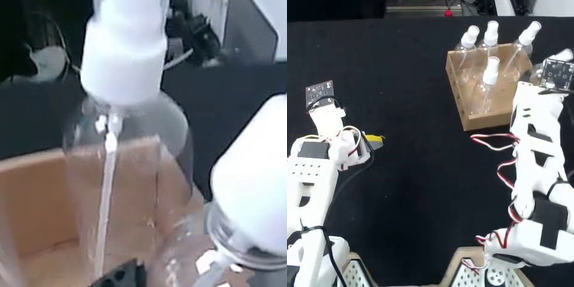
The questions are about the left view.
Which object, pixel [138, 65] or pixel [18, 224], has more distance to the camera?
pixel [18, 224]
Which object, pixel [204, 176] or pixel [159, 201], has more distance to the camera?
pixel [204, 176]
Which object, pixel [148, 190] or pixel [200, 67], has more distance to the camera?
pixel [200, 67]
From the camera, how far is pixel [144, 174], in centimeters? A rough figure will do. Leave out the unit.
19
